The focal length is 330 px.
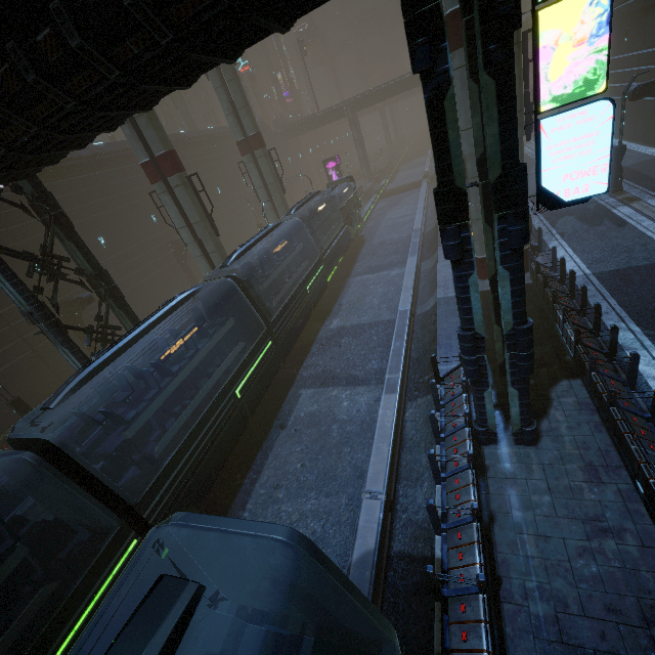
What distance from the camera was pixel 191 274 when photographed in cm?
3353

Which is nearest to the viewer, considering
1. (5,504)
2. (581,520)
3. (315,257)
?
(581,520)

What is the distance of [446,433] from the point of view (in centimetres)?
888

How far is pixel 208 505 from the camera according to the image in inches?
451

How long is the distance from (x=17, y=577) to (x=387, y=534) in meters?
8.53

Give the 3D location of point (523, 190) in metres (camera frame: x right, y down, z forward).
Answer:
(3.14, -2.19, 5.25)

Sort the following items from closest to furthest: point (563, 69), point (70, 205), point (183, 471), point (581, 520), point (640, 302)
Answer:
point (563, 69) → point (581, 520) → point (183, 471) → point (640, 302) → point (70, 205)

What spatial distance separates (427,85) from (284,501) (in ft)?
36.8

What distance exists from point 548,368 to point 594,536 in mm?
4944

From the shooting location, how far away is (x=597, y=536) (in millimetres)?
6359

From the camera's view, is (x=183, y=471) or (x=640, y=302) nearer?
(x=183, y=471)

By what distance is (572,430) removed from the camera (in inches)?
325

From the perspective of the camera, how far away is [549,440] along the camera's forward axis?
324 inches

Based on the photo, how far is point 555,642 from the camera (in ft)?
17.7

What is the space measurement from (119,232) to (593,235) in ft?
108

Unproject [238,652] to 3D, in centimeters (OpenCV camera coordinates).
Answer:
(-110, 403, 406)

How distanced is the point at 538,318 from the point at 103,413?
47.4 feet

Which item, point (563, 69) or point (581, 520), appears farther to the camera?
point (581, 520)

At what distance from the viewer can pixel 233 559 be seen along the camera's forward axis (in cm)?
418

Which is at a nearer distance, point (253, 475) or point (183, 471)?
point (183, 471)

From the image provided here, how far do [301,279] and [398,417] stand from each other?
9624 mm

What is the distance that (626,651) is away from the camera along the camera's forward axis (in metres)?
5.09

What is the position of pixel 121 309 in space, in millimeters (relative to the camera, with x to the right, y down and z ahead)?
(-8535, -741, 13555)
